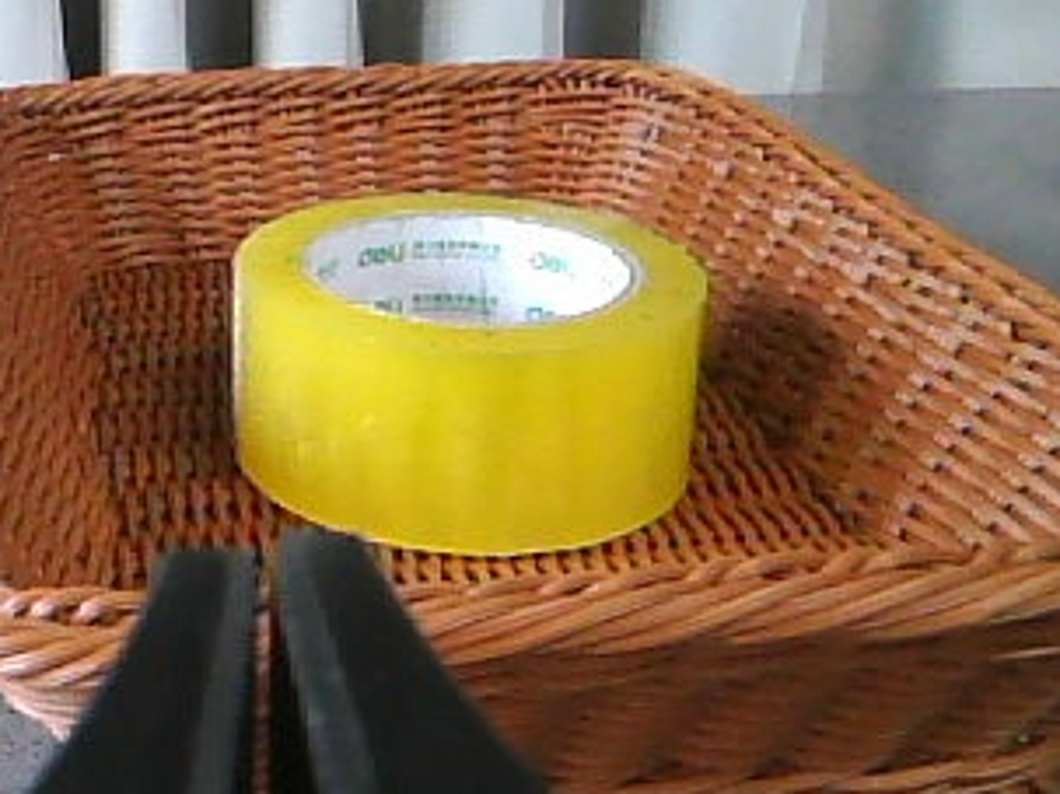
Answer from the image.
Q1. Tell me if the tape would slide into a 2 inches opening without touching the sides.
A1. no

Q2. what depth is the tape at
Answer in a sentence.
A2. It's roughly 14.1 inches from the lens.

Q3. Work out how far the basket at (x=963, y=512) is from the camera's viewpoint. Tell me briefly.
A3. About 14.3 inches.

